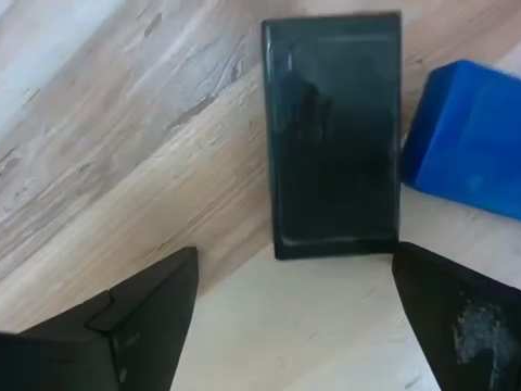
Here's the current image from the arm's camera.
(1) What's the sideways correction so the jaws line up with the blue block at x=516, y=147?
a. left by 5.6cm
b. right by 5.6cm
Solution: b
